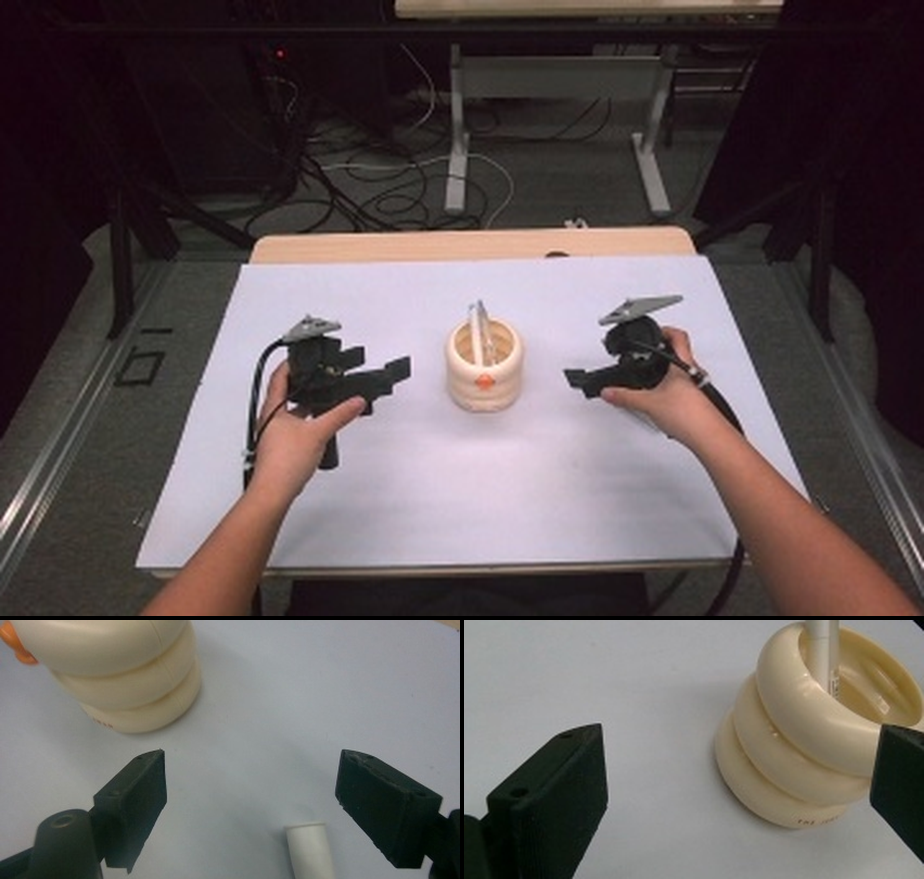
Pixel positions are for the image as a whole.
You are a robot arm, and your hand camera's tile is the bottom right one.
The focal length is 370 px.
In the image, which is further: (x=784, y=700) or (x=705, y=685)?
(x=705, y=685)

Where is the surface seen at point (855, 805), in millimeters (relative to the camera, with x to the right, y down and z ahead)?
(121, 42, 269)

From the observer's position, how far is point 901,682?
0.211 metres

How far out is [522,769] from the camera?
0.079 meters

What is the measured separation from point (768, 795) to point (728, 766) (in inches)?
1.24

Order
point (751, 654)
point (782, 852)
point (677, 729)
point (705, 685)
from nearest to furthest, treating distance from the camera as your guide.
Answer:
point (782, 852) → point (677, 729) → point (705, 685) → point (751, 654)

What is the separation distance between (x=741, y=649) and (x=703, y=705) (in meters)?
0.090

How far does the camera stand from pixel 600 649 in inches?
10.95

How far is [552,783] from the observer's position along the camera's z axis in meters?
0.075

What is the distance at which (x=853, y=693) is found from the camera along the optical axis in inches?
9.41

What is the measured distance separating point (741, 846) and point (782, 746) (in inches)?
2.73

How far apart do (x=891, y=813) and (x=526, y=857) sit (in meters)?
0.088

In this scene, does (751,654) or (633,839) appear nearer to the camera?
(633,839)

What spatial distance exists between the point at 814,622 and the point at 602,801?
0.487 feet

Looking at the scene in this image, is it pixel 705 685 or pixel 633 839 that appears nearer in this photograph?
pixel 633 839

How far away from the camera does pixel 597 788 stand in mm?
97

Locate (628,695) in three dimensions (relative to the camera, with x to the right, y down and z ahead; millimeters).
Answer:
(-46, -38, 260)

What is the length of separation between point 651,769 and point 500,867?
162 millimetres

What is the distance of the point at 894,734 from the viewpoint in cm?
9.3

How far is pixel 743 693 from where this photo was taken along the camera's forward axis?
0.215 m

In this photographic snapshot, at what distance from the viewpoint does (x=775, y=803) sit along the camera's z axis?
214 millimetres

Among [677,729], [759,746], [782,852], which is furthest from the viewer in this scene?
[677,729]

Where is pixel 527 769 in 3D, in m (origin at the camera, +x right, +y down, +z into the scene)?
(-0.035, 0.004, 0.079)
